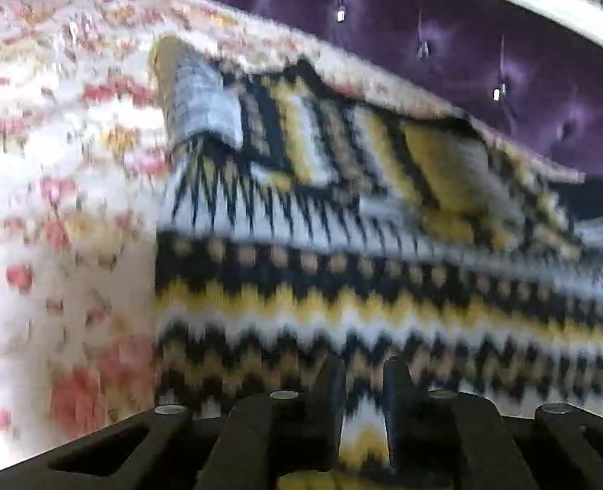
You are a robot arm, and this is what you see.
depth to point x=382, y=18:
517 mm
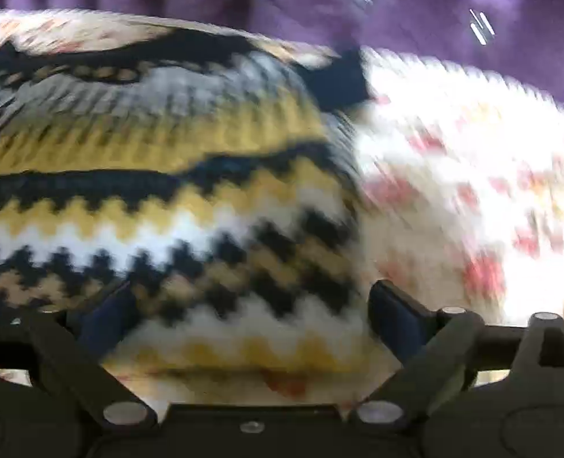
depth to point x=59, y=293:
143 mm
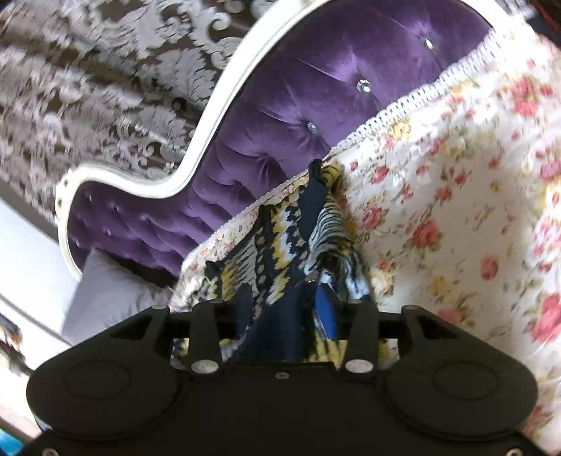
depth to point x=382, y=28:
202 mm
